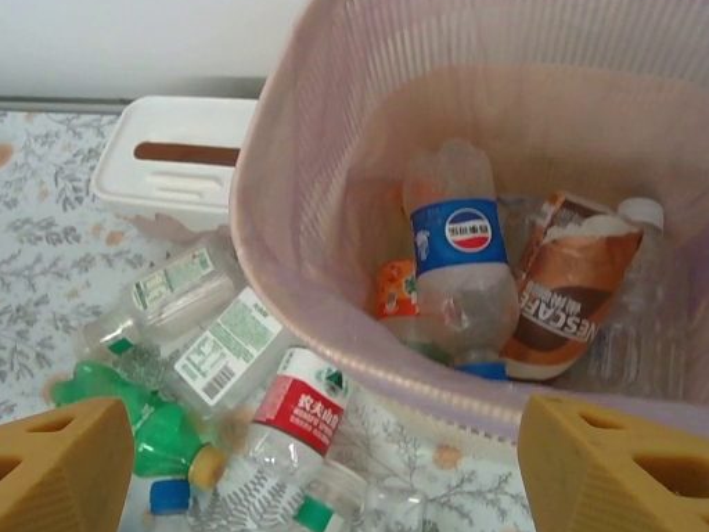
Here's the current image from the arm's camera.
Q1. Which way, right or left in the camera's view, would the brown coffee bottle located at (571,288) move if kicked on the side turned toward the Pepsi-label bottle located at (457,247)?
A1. right

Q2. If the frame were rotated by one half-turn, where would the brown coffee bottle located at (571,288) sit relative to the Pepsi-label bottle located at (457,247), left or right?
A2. left

